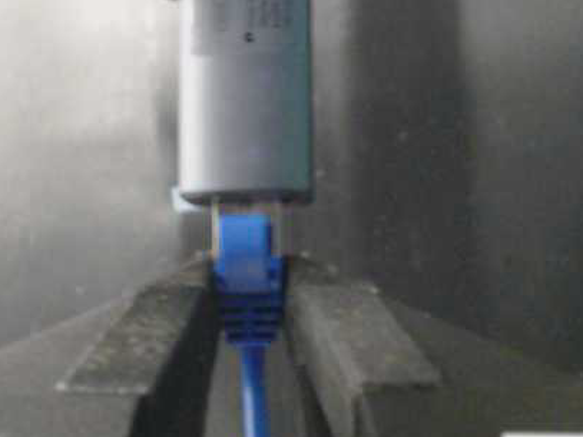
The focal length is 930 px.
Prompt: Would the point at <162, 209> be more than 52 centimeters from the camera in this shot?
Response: nope

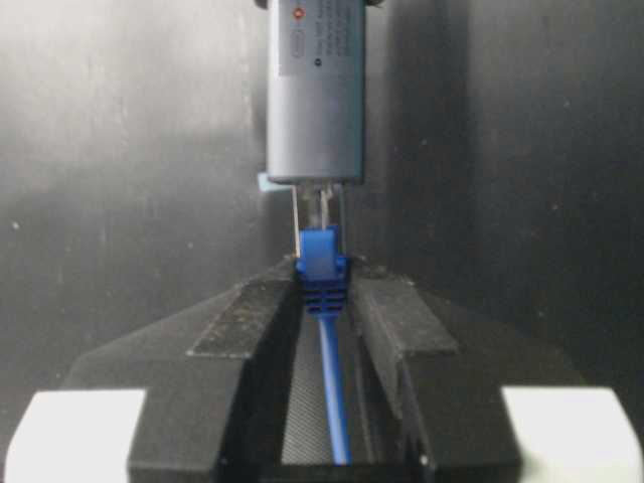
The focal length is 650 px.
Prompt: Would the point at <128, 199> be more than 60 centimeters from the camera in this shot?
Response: nope

